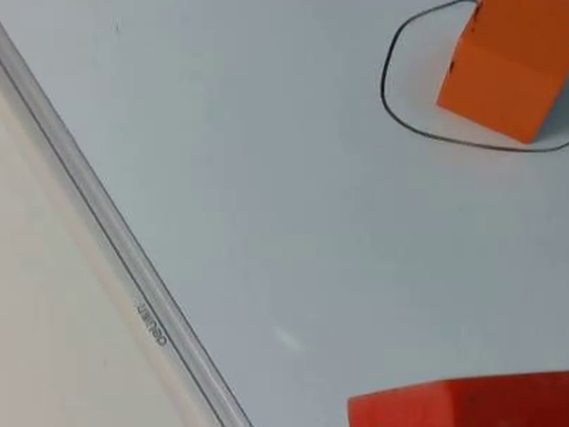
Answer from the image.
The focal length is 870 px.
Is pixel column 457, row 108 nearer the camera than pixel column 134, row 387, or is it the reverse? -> Pixel column 134, row 387 is the nearer one.
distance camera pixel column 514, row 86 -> Roughly 0.405 meters.
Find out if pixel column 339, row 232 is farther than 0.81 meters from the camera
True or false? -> False.
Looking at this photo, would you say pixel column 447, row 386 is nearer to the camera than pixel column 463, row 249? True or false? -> True.
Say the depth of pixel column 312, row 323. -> Pixel column 312, row 323 sits about 0.389 meters away.
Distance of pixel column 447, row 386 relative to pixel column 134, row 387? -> Straight line: 0.281 meters.
